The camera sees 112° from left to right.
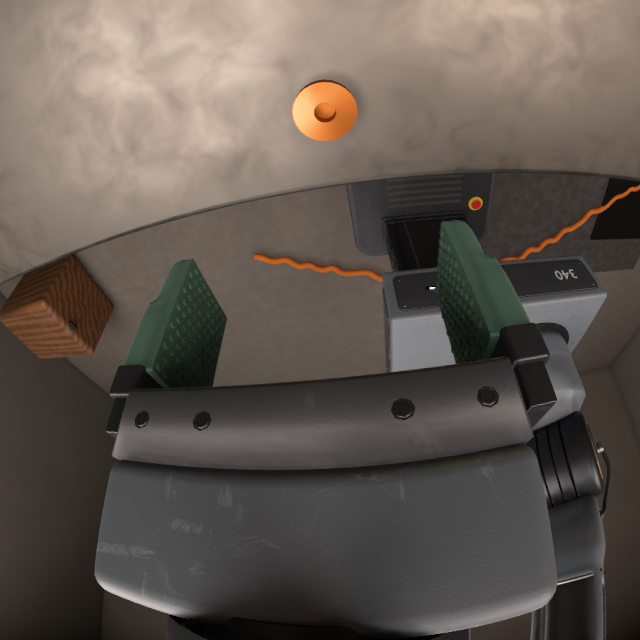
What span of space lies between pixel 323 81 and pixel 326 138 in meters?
0.055

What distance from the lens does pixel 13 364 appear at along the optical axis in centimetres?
156.2

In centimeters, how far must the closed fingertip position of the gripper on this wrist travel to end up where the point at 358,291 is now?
144.1

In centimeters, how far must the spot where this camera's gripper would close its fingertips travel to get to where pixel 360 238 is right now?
92.7

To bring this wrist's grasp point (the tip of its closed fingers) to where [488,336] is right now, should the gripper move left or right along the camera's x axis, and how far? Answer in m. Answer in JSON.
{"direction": "right", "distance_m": 0.044}

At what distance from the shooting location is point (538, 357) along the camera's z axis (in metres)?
0.067

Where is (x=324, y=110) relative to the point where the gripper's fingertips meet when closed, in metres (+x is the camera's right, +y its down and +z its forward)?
(0.004, -0.177, 0.134)

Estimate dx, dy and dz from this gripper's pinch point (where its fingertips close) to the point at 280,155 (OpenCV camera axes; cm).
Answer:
(-4.0, -14.8, 17.3)

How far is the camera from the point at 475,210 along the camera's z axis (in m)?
0.913

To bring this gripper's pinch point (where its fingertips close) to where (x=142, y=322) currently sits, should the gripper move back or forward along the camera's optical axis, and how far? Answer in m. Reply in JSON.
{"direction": "back", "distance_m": 0.027}

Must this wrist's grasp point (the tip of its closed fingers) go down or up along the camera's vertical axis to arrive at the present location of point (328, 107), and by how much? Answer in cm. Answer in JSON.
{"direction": "up", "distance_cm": 17.9}

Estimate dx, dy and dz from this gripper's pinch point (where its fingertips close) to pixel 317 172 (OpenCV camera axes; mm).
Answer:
(-3, -135, 189)

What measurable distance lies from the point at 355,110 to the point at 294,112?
0.054 metres

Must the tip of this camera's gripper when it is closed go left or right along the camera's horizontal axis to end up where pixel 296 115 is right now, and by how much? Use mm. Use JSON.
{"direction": "left", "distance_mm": 21}

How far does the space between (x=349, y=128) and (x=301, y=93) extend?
0.055 meters

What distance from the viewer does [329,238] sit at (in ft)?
4.325

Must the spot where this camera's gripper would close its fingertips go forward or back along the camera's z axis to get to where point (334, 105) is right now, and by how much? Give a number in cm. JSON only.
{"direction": "forward", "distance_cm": 11.7}

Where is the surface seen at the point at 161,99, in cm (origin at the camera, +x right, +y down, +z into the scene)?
(-15.5, -21.6, 24.5)

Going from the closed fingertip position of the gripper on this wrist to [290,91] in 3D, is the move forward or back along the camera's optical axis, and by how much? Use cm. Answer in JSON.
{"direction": "forward", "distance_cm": 12.1}

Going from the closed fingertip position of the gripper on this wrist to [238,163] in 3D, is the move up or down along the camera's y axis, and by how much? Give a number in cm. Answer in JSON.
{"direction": "up", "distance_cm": 14.4}
